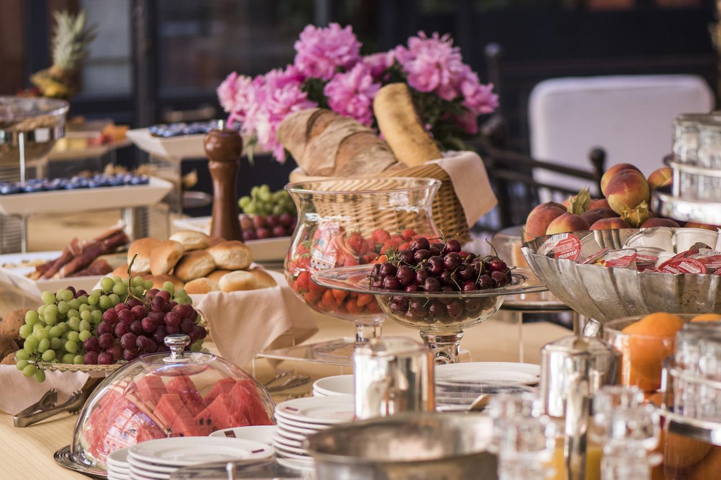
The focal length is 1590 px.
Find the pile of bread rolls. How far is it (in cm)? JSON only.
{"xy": [195, 263], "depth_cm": 247.2}
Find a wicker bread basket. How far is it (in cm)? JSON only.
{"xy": [441, 200], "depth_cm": 265.7}
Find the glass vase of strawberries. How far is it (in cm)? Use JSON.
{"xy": [354, 236], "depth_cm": 225.2}
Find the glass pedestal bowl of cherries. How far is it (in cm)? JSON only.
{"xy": [435, 289], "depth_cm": 196.7}
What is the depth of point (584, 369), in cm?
157.1
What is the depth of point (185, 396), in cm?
191.7
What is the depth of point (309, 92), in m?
2.977
